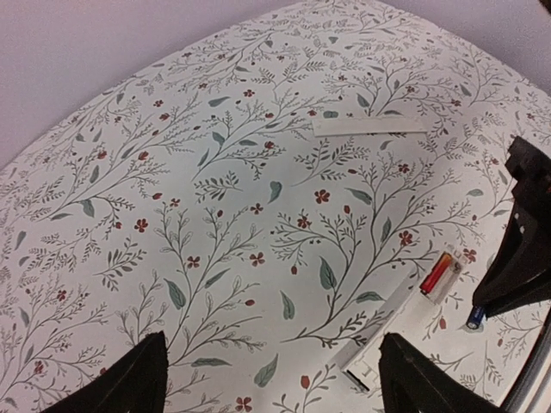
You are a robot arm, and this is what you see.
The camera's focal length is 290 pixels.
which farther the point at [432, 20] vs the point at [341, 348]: The point at [432, 20].
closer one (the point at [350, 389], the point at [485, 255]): The point at [350, 389].
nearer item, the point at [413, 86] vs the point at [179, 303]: The point at [179, 303].
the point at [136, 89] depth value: 443mm.
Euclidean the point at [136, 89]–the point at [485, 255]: 555mm.
